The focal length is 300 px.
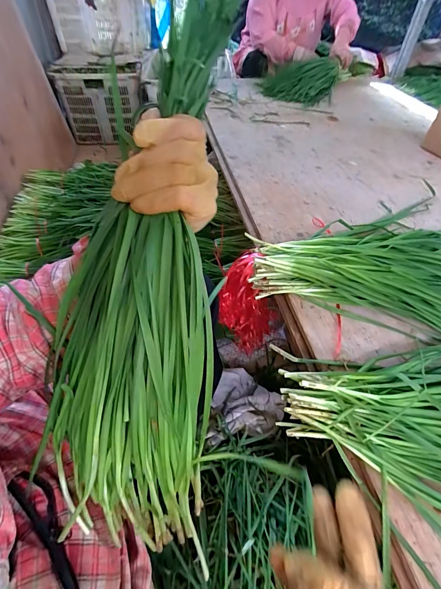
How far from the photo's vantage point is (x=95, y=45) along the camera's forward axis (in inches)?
57.87

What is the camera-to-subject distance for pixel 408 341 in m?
0.474

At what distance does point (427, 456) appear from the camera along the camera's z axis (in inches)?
14.33

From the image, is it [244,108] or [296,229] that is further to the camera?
[244,108]

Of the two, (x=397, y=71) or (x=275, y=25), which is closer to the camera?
(x=275, y=25)

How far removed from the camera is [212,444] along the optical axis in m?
0.571

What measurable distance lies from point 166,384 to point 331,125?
114.1 centimetres

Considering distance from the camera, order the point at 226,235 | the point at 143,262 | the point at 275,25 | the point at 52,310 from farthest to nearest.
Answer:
the point at 275,25 > the point at 226,235 > the point at 52,310 > the point at 143,262

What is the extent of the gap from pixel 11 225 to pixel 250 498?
0.914m

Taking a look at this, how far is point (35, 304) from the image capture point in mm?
270

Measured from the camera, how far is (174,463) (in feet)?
0.853

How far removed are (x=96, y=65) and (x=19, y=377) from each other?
1.723 m

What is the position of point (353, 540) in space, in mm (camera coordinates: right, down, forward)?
(81, 149, 194)

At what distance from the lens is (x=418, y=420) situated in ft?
1.232

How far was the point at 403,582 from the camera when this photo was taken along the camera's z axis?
1.041 feet

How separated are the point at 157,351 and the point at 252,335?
405 mm

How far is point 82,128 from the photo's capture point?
158.5 cm

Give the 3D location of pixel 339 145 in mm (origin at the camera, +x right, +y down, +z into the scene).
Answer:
(372, -471, 946)

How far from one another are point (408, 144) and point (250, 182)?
22.71 inches

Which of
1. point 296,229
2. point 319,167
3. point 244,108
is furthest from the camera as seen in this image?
point 244,108

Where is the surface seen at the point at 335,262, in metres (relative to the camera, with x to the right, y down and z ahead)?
(0.191, -0.054, 0.512)

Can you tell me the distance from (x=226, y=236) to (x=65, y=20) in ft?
4.791

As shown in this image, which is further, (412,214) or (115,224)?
(412,214)
